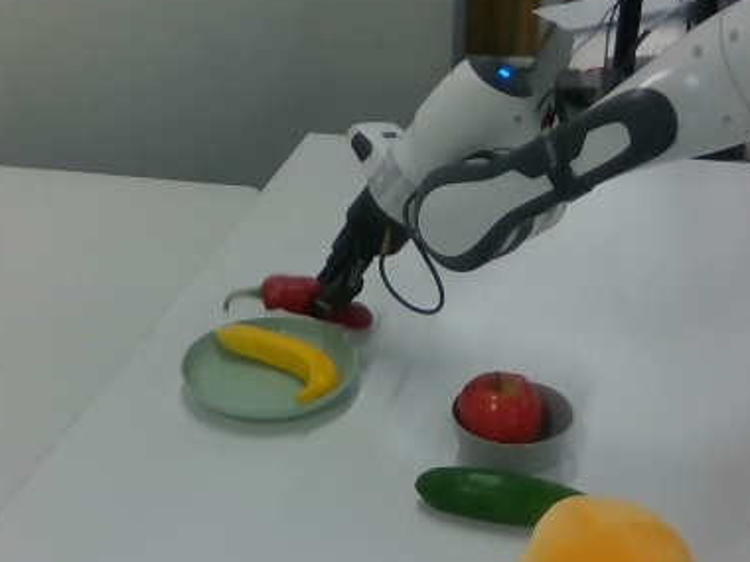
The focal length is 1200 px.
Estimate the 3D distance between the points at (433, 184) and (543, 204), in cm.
10.9
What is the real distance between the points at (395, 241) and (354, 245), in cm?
5.4
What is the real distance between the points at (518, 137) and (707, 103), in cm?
20.6
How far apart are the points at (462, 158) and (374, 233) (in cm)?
13.6
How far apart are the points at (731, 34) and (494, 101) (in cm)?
23.0
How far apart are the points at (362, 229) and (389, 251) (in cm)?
4.1
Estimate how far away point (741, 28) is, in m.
0.970
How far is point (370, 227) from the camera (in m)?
1.287
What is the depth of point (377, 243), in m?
1.297
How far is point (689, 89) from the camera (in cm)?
99.4
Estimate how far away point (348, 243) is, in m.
1.333
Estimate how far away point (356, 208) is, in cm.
129.7
